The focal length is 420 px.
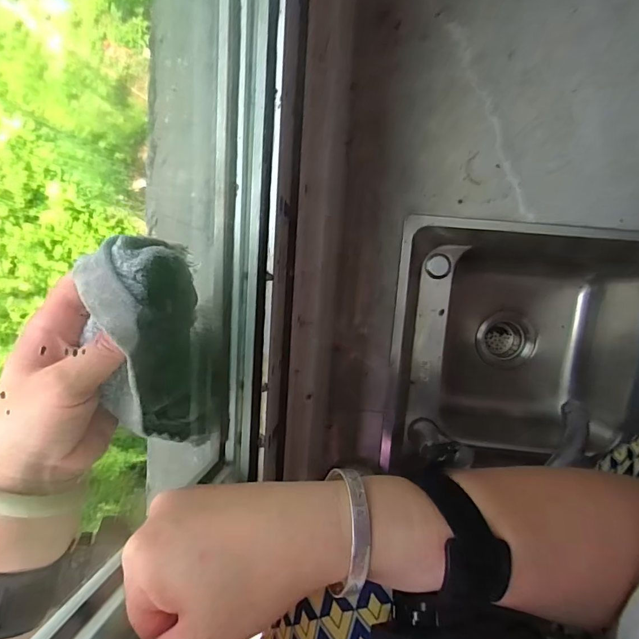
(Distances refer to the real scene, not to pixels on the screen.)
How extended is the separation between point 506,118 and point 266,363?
0.495 meters

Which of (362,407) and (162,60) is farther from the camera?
(362,407)

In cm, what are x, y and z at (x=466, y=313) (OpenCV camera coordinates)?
(28.4, -0.9, 79.8)

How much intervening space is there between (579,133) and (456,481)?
58.0cm

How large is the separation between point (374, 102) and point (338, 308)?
0.962 ft

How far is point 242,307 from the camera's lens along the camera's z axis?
1.178 feet

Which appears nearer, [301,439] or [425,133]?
[301,439]

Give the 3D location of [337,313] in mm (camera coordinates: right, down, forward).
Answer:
(29, -7, 641)

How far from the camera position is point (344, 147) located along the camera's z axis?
618 millimetres

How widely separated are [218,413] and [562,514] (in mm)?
268

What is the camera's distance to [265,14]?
0.347 m

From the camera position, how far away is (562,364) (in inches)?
29.49

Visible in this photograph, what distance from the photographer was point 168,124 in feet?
1.474

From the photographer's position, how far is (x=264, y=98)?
0.350m

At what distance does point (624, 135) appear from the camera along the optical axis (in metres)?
0.578

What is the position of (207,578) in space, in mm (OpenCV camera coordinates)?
(-46, 107, 166)

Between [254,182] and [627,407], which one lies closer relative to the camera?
[254,182]

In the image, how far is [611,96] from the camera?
56.8 centimetres

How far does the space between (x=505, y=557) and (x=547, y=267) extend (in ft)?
2.326

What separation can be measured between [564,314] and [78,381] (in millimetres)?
788

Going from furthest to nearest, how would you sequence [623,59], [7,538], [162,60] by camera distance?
[623,59] > [162,60] > [7,538]

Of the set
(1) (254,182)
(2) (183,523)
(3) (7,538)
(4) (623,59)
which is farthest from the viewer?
(4) (623,59)

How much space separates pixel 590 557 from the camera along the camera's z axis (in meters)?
0.202
